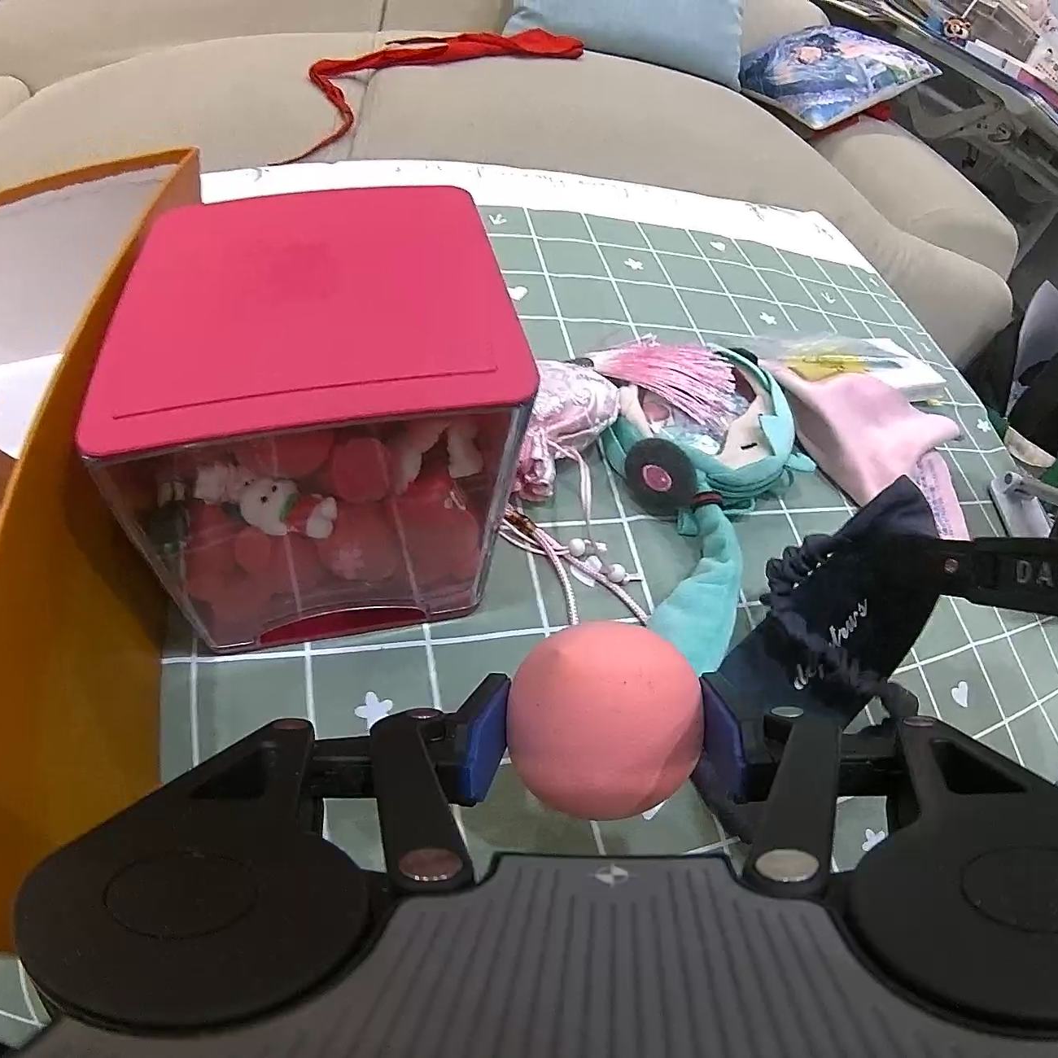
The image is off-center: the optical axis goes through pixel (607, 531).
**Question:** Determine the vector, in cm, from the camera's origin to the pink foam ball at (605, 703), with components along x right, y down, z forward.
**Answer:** -0.1, 3.1, 11.5

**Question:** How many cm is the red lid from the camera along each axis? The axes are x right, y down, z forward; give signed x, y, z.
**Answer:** -7.4, -6.1, 13.6

